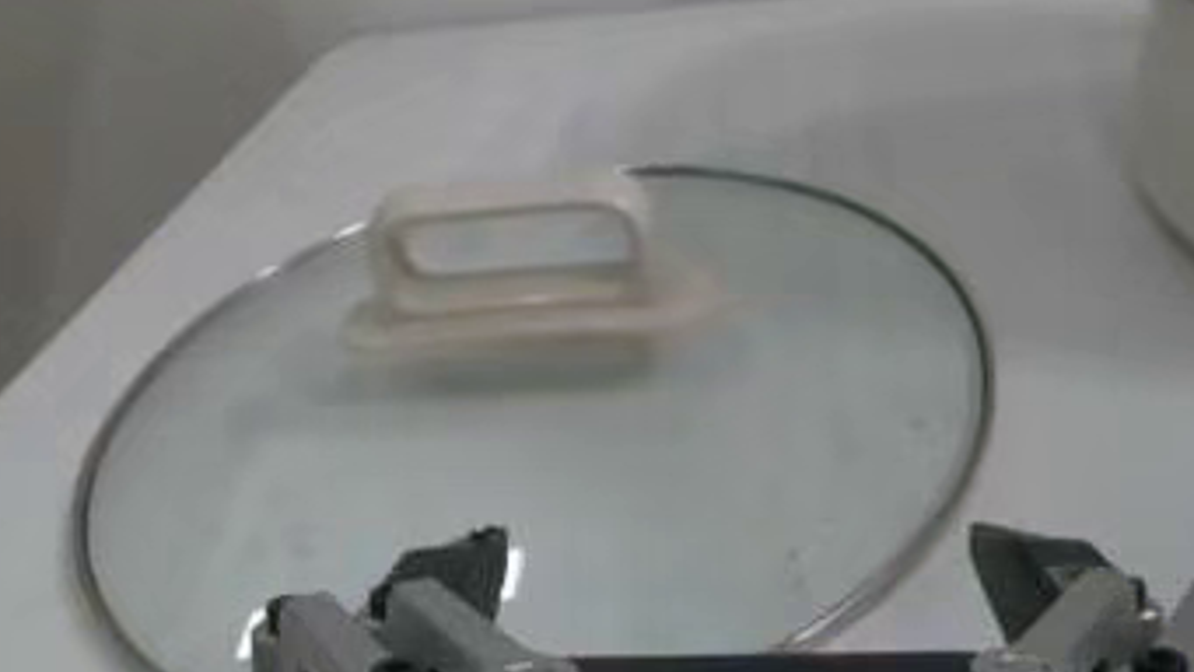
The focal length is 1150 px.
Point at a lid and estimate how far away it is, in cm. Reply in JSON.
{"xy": [646, 365], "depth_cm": 37.2}
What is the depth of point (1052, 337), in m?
0.36
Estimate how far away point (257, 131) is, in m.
0.59
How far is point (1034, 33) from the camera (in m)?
0.59
